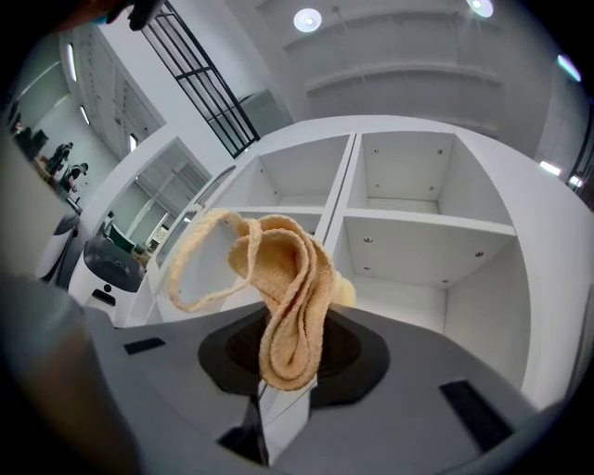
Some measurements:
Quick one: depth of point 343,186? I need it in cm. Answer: 22.5 centimeters
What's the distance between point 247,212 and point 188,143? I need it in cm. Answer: 185.2 centimeters
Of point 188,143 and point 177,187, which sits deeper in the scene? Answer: point 177,187
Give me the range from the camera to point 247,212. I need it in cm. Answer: 30.9 centimeters
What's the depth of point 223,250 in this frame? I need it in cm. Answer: 47.2 centimeters
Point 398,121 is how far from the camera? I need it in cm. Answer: 74.9 centimeters
